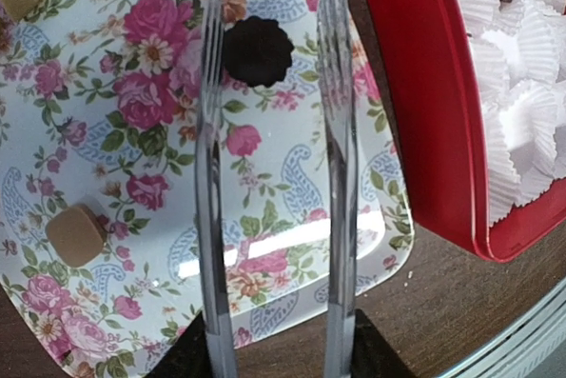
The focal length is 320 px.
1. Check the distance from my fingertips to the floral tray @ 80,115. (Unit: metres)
~0.122 m
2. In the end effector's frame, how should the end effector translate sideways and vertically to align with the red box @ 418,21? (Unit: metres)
0.059 m to the right, then 0.091 m up
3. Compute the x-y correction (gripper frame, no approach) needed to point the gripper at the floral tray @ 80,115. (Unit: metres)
0.092 m to the left, then 0.052 m up
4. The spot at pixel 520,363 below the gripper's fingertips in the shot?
yes
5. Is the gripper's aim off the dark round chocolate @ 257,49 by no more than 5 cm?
no
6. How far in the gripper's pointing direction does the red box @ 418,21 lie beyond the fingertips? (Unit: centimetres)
~7.2 cm
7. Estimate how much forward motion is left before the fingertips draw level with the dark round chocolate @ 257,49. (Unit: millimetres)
~65 mm
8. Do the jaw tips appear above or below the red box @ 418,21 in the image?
below
